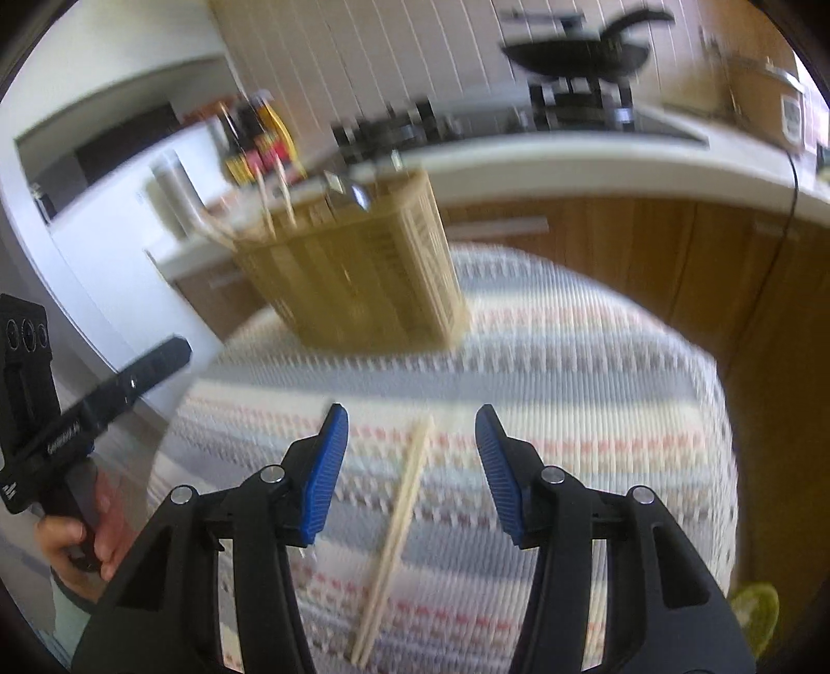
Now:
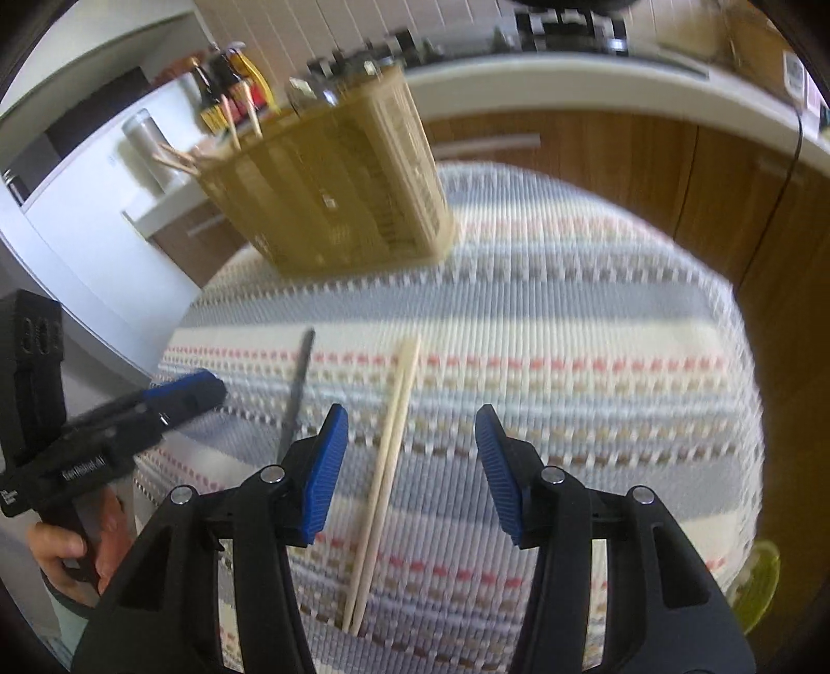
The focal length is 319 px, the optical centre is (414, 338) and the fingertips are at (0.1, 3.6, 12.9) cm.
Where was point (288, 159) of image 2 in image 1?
[322, 254]
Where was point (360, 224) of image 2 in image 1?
[381, 312]
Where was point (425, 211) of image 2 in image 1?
[440, 304]
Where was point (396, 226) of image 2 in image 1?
[414, 316]
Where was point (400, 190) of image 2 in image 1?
[420, 289]
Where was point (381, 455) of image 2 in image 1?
[395, 519]
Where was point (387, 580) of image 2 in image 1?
[394, 622]
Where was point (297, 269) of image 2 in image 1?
[319, 341]
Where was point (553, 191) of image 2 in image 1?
[557, 279]
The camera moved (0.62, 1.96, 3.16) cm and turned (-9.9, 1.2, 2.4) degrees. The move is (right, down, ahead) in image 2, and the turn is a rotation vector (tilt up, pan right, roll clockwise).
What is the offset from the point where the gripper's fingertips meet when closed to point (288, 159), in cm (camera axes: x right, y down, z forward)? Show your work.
Match in image 1: (322, 254)
Lens distortion: too large to triangulate
Depth by eye ≈ 17.0 cm
Right of the camera ≈ -8.0 cm
Down from the camera ≈ -11.5 cm
Offset = (right, down, depth) − fingertips = (-8.0, -11.5, 17.0) − (0.1, 3.6, 12.9) = (-8.1, -15.1, 4.1) cm
Between the fingers? no
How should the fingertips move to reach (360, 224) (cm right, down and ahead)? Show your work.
Match in image 1: (381, 312)
Lens distortion: too large to triangulate
Depth by eye ≈ 21.8 cm
Right of the camera ≈ -3.9 cm
Down from the camera ≈ -8.2 cm
Offset = (right, down, depth) − fingertips = (-3.9, -8.2, 21.8) − (0.1, 3.6, 12.9) = (-4.0, -11.8, 8.9) cm
Between the fingers? no
